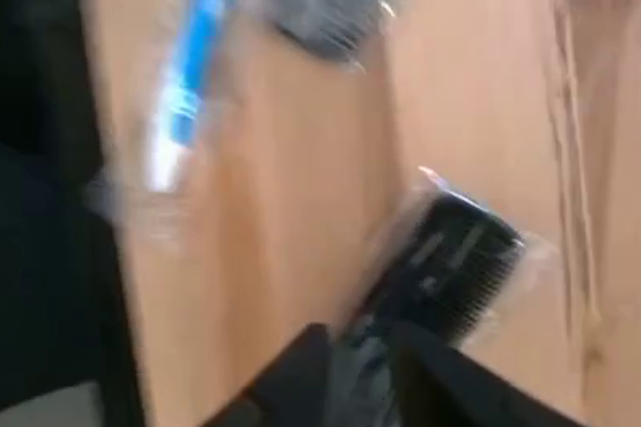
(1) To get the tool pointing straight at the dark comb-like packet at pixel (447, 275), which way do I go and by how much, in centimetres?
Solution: right by 2.2 and up by 0.4
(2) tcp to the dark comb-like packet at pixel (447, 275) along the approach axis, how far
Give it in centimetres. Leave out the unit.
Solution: 2.4
